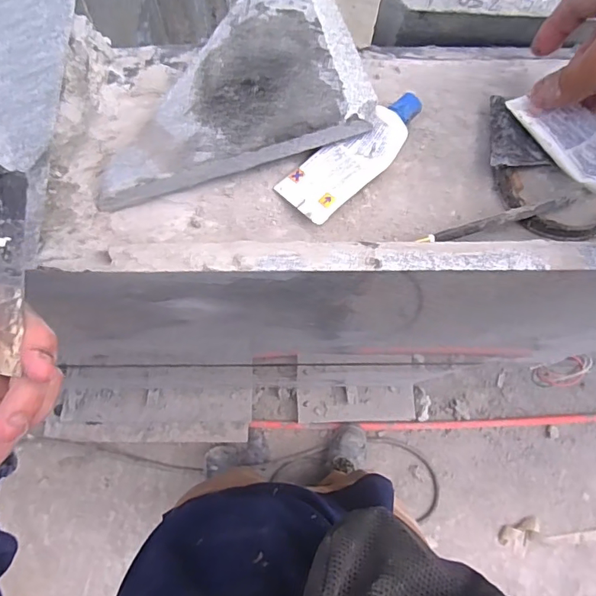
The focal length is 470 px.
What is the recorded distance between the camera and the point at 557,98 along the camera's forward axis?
0.29m

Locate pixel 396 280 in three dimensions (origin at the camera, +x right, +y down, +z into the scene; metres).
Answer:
(0.297, -0.054, 1.421)

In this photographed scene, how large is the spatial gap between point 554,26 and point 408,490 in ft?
4.12

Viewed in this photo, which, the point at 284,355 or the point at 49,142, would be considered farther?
the point at 284,355

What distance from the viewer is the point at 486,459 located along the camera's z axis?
1.35m

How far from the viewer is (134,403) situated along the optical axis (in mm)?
1323

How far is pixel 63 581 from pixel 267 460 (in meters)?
0.61

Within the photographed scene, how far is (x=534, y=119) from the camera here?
0.31 metres

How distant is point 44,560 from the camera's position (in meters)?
1.31

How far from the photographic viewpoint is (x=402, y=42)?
35.6 cm

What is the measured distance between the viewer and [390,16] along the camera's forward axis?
13.55 inches

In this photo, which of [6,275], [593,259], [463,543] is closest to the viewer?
[6,275]

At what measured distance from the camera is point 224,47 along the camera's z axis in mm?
324

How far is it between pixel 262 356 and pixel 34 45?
1.13 m

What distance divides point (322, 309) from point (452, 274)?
408 millimetres

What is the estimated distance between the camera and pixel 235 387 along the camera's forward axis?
1.34m

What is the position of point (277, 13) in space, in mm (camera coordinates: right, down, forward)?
(-15, -200, 329)

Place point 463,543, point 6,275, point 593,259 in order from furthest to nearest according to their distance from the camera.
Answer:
1. point 463,543
2. point 593,259
3. point 6,275

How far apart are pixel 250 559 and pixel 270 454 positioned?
40.53 inches

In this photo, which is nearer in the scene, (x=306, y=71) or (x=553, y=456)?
(x=306, y=71)

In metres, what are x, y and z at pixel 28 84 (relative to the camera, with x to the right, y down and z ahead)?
(-0.164, -0.130, 0.284)

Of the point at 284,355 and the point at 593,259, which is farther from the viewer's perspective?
the point at 284,355

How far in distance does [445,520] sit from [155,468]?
82.0 centimetres
